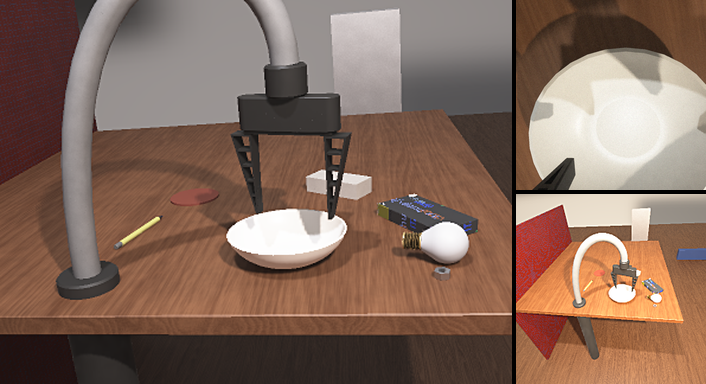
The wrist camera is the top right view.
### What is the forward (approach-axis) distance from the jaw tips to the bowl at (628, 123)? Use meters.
Roughly 0.066 m

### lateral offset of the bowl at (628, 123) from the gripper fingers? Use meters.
Left: 0.014 m

